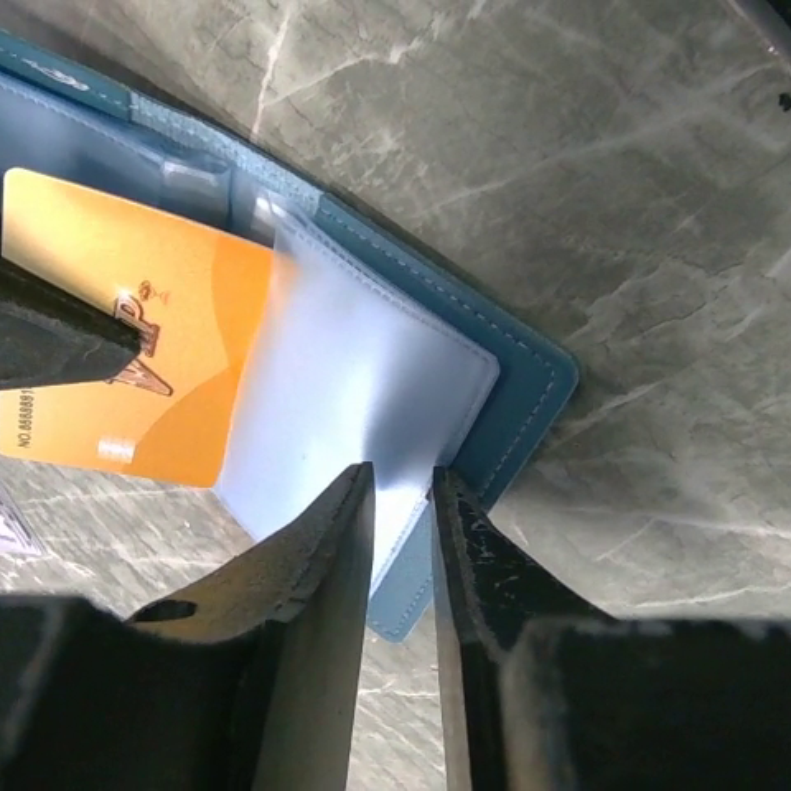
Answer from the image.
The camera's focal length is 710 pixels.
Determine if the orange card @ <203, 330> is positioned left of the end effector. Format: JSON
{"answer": true}
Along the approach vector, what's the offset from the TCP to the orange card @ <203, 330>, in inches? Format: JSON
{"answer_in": 1.1}
